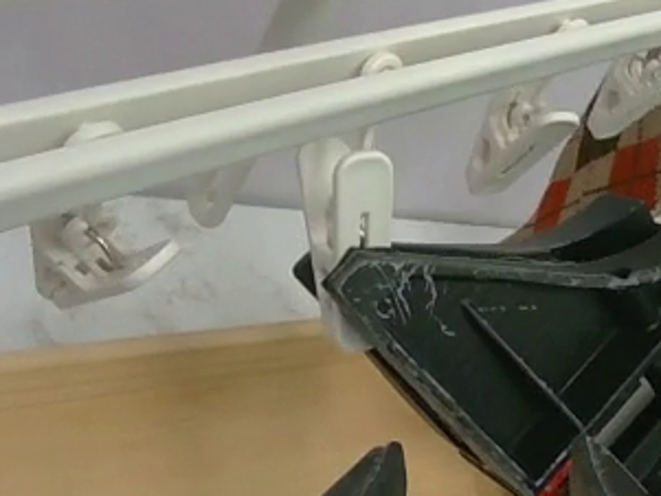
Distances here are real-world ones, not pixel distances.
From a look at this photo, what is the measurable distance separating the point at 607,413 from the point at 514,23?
106 millimetres

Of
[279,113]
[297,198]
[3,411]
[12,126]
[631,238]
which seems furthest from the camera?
[297,198]

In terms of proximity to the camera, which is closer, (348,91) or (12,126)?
(12,126)

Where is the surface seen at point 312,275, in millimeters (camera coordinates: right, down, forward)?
(-4, 7, 229)

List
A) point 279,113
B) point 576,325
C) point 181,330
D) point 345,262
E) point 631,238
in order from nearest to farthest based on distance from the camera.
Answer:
point 279,113
point 345,262
point 576,325
point 631,238
point 181,330

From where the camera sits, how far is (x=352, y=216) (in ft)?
0.687

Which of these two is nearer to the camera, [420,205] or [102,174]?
[102,174]

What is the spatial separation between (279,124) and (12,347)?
1.771 feet

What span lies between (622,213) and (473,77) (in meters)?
0.093

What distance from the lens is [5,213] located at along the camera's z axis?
15.2 centimetres

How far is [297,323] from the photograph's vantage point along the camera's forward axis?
673 millimetres

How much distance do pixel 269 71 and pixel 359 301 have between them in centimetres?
6.0

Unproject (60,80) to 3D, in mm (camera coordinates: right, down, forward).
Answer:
(-194, -121, 698)

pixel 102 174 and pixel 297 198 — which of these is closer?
pixel 102 174

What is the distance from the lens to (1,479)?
1.946 ft

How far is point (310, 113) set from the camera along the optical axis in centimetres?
18.2

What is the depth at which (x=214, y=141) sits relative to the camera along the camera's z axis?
171 millimetres

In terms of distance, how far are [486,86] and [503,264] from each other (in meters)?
0.045

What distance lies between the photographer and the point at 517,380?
22.8 cm

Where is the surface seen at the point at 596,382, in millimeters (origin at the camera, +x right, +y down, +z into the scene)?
(74, 37, 231)

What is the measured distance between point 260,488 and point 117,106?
19.97 inches

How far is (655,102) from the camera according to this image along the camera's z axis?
0.305 m

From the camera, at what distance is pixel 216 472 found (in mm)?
629
